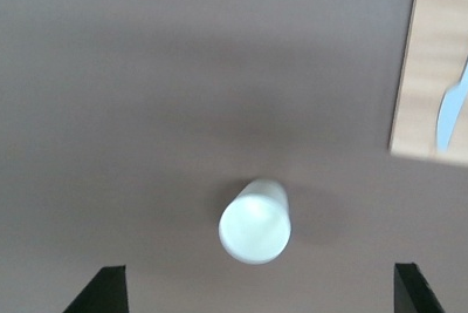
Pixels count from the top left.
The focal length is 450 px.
In the pointing direction, the distance still to close between the jaws and the cup is 32.0 cm.
The lateral shift required before the jaws line up with the cup is 2.4 cm to the left.
